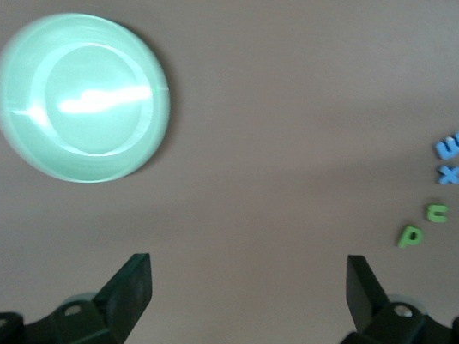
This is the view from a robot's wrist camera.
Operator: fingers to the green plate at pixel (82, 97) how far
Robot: Roughly 14.1 in
